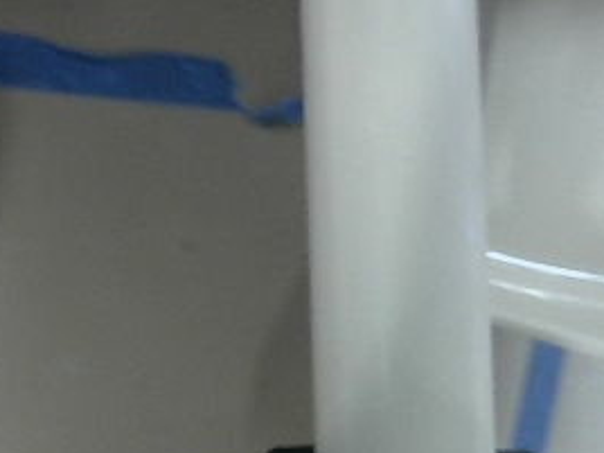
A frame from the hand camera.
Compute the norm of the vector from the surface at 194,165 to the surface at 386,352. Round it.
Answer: 0.08 m.
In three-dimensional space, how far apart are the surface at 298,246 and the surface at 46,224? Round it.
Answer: 0.05 m.
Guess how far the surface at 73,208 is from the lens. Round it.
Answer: 0.20 m.
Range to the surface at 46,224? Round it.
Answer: 0.20 m.
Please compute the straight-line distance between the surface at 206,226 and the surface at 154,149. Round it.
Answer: 0.02 m.
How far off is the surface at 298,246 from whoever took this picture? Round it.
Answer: 0.22 m.
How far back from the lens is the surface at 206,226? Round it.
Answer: 0.21 m.
